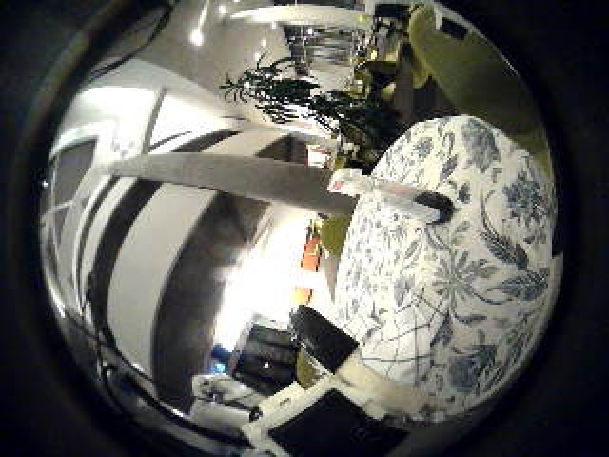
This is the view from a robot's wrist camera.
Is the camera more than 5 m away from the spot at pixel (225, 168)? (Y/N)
N.
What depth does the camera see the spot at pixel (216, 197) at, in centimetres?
~191.0 cm.
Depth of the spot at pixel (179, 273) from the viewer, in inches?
~57.6 in.
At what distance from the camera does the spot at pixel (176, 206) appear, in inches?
~68.1 in.
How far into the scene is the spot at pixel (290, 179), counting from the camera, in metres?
~1.784 m.
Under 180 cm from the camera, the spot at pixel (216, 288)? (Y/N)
N.
